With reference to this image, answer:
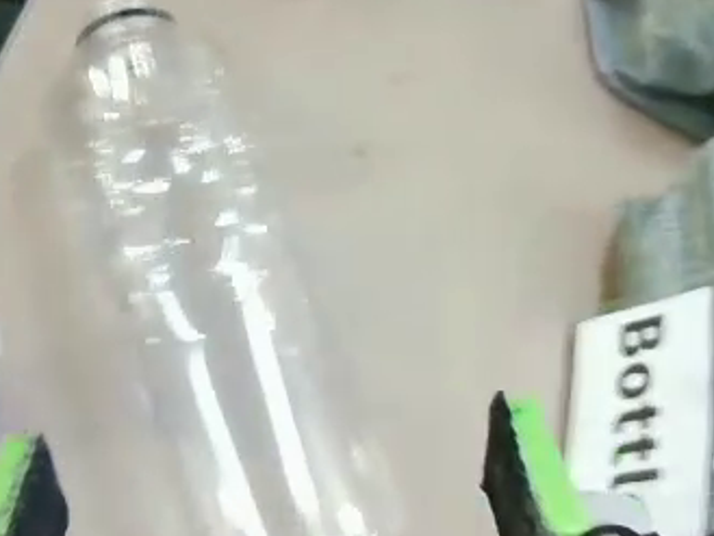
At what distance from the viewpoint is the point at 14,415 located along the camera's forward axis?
266 millimetres

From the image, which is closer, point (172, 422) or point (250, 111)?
point (172, 422)

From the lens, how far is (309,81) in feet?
1.234

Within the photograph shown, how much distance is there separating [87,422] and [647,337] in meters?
0.241

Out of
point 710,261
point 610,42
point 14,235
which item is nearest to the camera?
point 14,235

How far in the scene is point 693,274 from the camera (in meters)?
0.340

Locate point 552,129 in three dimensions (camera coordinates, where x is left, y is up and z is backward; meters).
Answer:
(-0.110, 0.076, -0.427)

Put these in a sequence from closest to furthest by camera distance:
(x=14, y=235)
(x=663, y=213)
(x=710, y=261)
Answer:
(x=14, y=235) → (x=710, y=261) → (x=663, y=213)

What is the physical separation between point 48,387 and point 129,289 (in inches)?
1.98

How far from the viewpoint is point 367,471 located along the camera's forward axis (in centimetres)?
31.1

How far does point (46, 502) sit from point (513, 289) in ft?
0.925

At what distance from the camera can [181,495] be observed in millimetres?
280

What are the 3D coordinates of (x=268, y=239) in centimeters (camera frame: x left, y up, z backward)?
(3.7, 1.2, -33.1)

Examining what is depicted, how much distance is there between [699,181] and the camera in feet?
1.180

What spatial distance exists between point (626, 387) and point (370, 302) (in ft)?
0.400

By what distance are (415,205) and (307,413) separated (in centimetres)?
11.6

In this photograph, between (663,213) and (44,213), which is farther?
(663,213)

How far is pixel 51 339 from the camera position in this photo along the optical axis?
28.3 cm

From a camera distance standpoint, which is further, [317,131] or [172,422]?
[317,131]

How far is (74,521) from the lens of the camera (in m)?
0.261

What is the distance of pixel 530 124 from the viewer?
1.383 ft

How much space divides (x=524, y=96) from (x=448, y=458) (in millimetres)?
210

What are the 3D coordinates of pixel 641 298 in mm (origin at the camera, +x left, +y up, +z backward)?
(-137, -15, -363)
